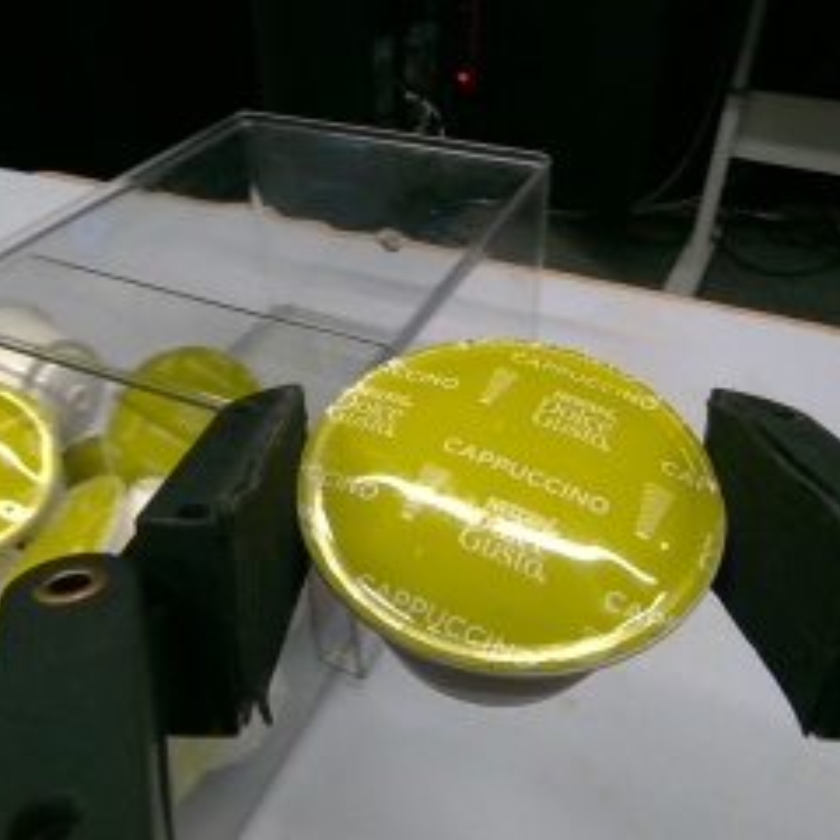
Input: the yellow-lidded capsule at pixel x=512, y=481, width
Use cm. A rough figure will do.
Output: Roughly 5 cm.
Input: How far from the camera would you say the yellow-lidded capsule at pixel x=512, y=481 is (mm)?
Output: About 83 mm.
